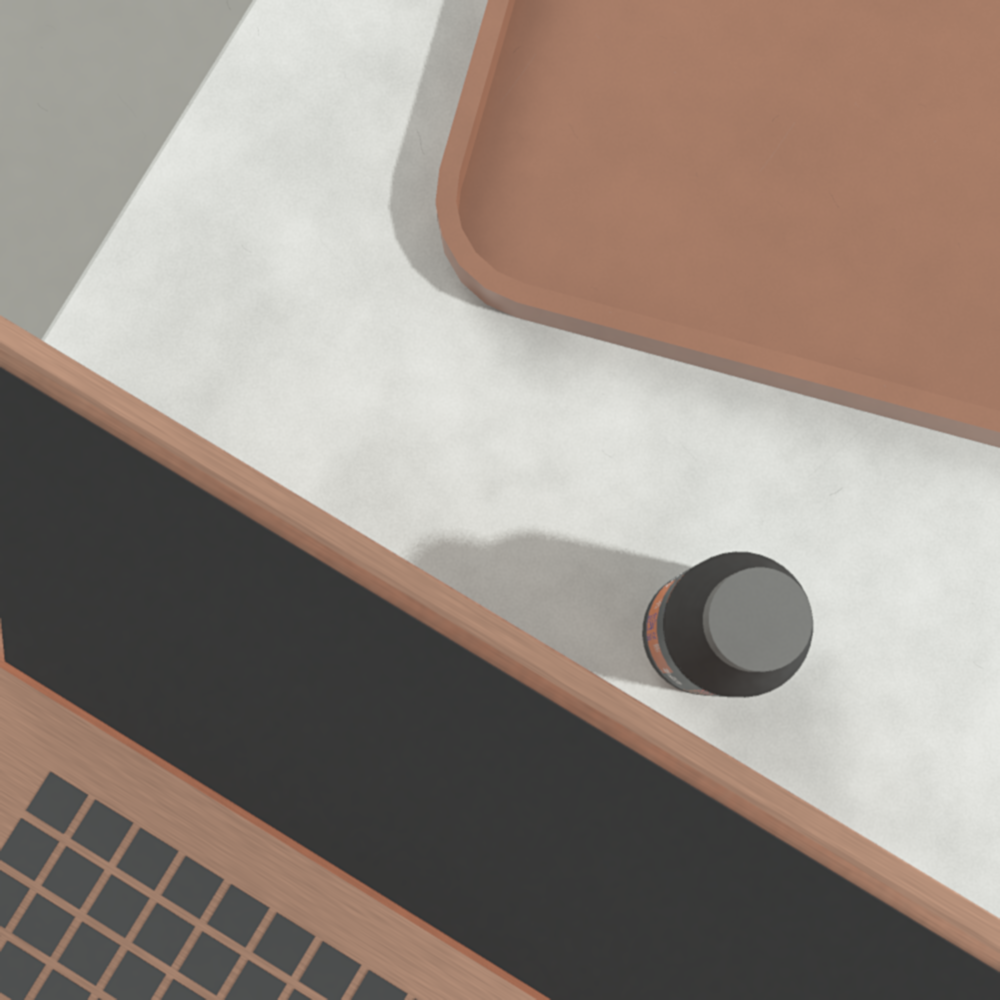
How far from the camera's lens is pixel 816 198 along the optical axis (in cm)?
58.8

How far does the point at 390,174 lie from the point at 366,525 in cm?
13.4

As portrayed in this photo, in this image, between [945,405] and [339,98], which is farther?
[339,98]

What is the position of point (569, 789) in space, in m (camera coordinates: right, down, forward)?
(0.018, 0.076, 0.406)

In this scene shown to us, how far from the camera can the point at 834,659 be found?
0.57 m

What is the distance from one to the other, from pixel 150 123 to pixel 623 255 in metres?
0.81

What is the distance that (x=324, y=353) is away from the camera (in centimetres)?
58.3

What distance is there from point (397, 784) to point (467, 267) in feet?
0.65

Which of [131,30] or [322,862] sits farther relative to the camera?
[131,30]

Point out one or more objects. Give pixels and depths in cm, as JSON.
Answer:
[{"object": "bottle", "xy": [729, 627], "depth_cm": 44.9}]

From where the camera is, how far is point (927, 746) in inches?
22.31

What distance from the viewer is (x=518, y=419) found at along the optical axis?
0.58 meters

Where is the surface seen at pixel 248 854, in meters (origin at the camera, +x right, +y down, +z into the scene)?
(-0.089, 0.125, 0.550)

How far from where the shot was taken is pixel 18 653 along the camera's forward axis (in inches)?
21.08

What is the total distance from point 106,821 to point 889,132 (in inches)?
15.17

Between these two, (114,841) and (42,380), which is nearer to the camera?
(42,380)

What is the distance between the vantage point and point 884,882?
0.36 m

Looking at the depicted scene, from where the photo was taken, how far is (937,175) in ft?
1.93
